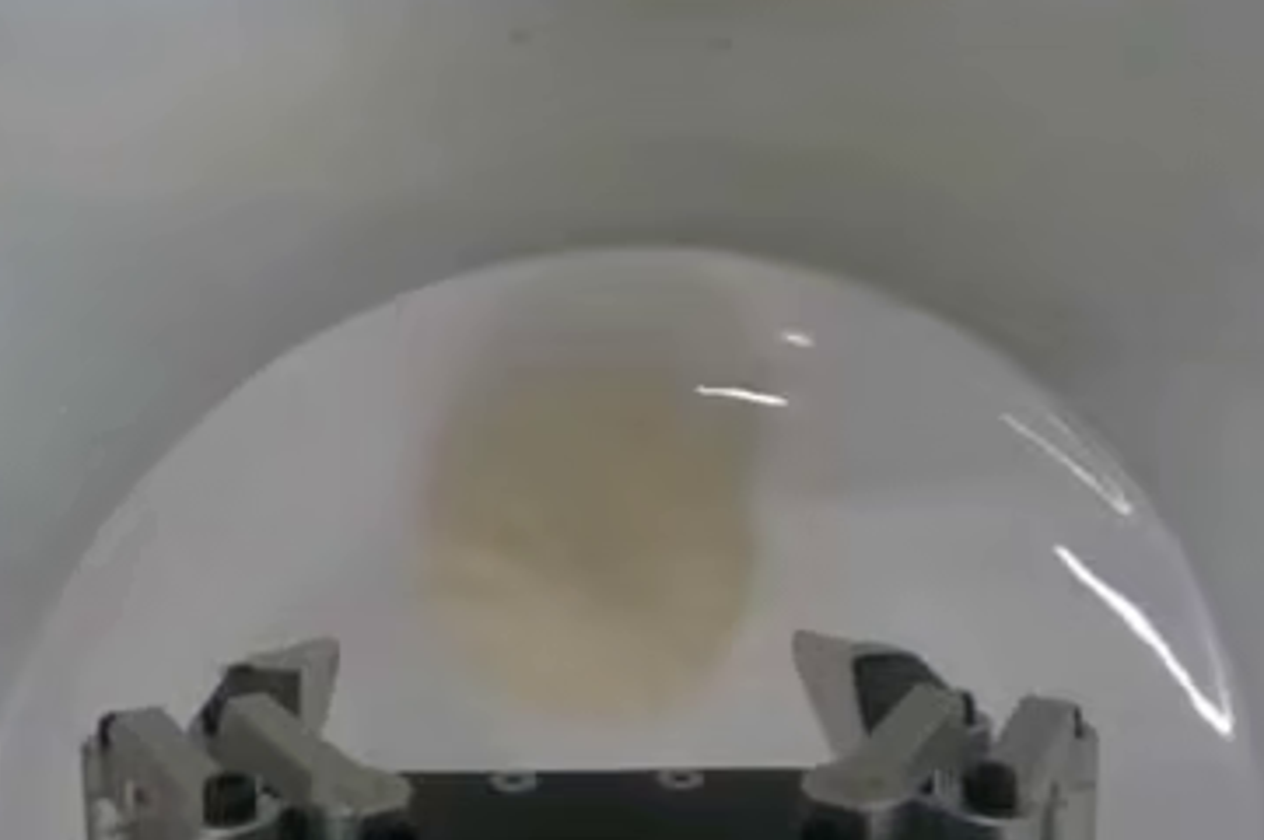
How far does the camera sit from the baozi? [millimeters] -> 286
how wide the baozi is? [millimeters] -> 81
